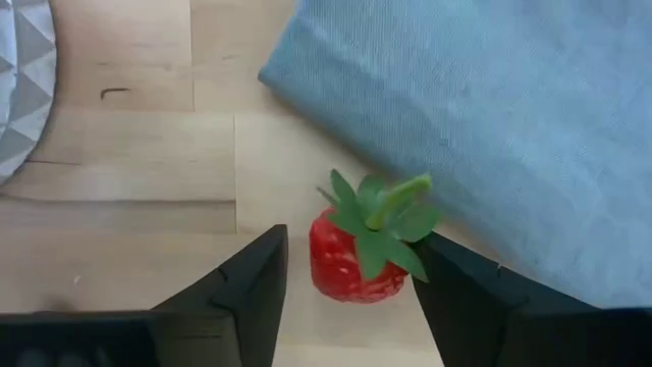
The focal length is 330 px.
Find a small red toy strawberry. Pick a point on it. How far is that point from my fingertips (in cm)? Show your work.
Where the fingertips would meet: pixel (357, 239), depth ≈ 10.9 cm
Small red toy strawberry: pixel (377, 218), depth ≈ 9.5 cm
Ahead = object depth - fingertip depth = 9.5 - 10.9 = -1.4 cm
Right of the fingertips ≈ 0.4 cm
Down from the fingertips ≈ -0.8 cm
Total distance = √(ahead² + right² + down²) = √((-1.4)² + 0.4² + (-0.8)²) = 1.7 cm
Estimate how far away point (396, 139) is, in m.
0.11
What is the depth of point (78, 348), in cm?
3.5
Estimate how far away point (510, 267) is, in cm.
12.0
